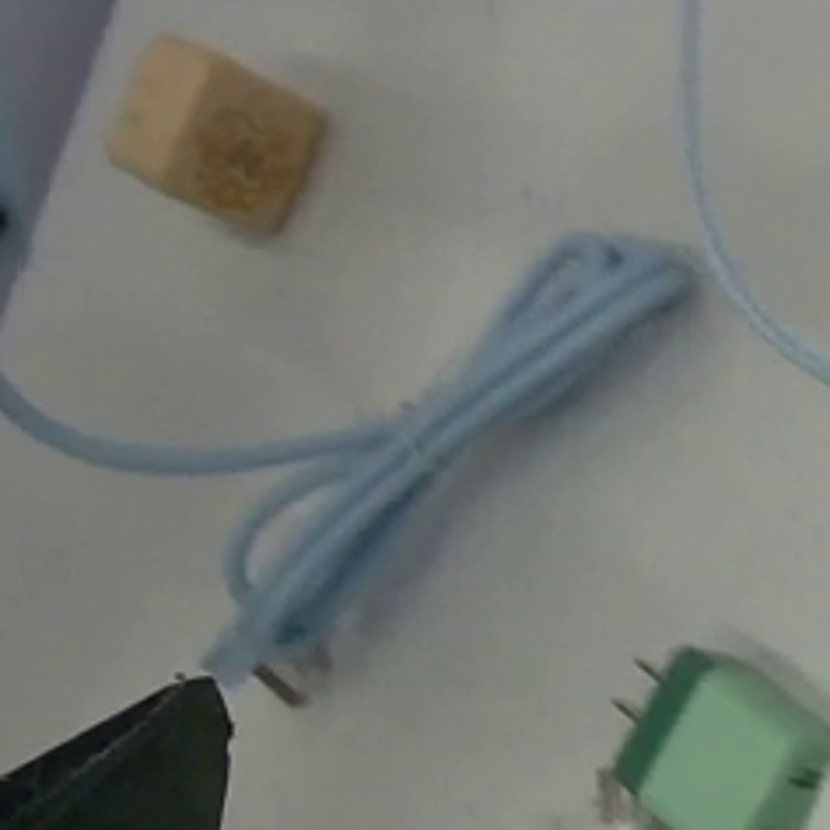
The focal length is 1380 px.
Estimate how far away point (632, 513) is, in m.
0.40
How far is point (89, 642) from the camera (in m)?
0.59
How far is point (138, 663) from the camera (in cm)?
56.0
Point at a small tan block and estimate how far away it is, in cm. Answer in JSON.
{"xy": [211, 134], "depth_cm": 51.7}
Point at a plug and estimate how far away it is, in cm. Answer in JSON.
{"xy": [726, 758], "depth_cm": 33.3}
